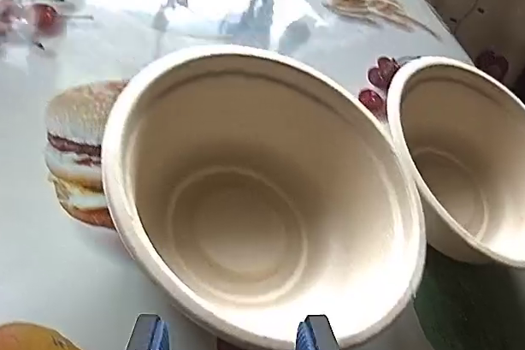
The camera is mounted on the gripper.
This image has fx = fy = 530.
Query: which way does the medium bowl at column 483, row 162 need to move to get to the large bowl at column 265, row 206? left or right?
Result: left
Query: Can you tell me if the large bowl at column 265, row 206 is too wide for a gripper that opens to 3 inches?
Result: Yes.
